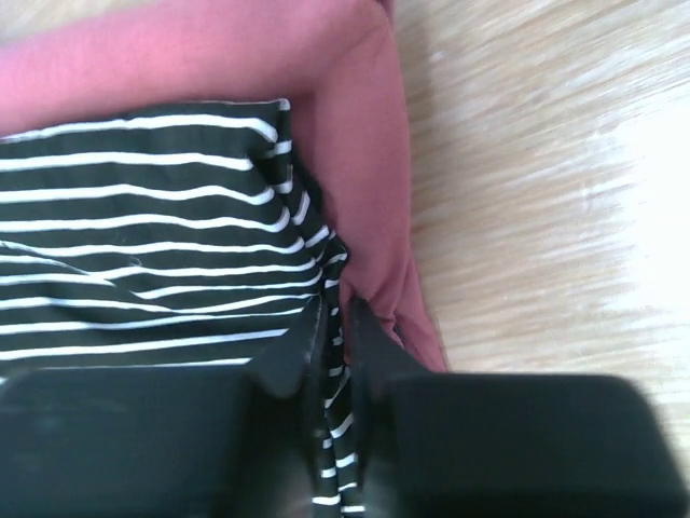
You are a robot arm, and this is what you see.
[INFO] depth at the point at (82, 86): 5.1 in
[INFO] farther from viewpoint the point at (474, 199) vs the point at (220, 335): the point at (220, 335)
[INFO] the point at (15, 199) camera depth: 5.8 in
